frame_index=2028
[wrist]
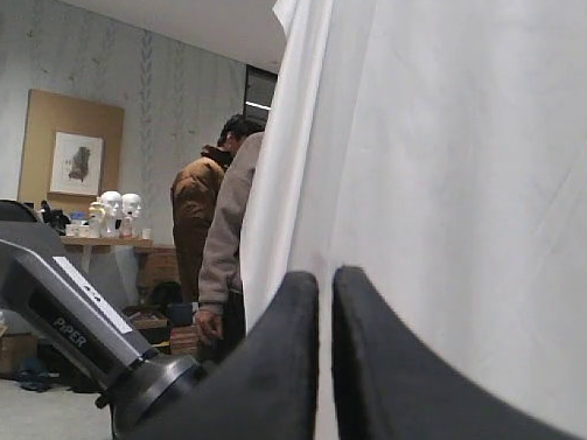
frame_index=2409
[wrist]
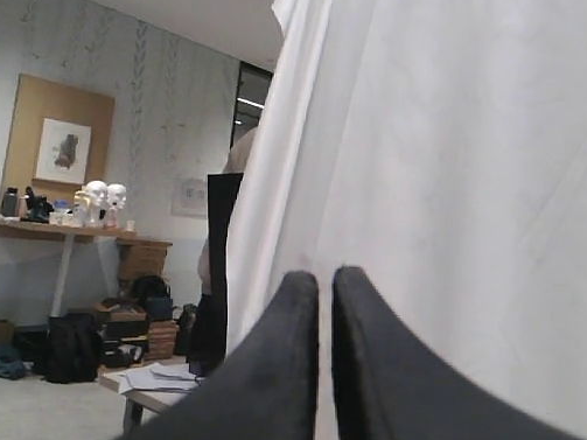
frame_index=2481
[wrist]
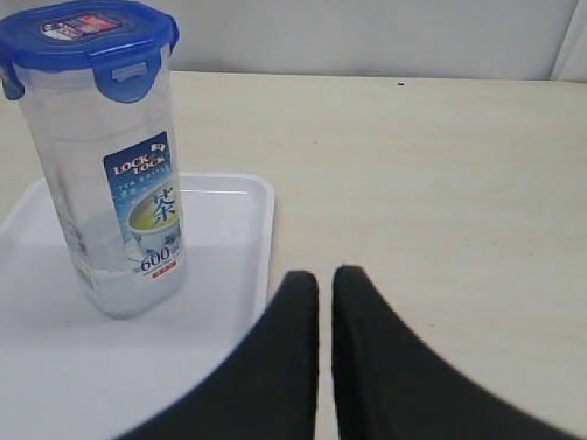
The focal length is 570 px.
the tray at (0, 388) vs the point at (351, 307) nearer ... The point at (351, 307)
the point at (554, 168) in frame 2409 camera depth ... 2.5 feet
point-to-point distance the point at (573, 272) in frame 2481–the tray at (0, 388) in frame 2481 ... 1.3 feet
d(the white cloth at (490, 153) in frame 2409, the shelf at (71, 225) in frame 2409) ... 14.8 feet
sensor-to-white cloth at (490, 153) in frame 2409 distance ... 2.7 feet
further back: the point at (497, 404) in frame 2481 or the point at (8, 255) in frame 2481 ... The point at (8, 255) in frame 2481
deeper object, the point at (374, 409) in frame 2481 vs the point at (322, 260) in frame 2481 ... The point at (322, 260) in frame 2481
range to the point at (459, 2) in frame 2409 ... 2.8 feet
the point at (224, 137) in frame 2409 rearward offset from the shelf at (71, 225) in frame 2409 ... 4.1 feet
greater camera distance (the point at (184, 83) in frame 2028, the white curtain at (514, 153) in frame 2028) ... The point at (184, 83) in frame 2028
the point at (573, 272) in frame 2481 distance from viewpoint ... 1.4 feet
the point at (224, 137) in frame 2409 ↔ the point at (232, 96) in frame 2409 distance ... 1.5 feet
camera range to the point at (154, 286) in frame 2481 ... 1.2 feet
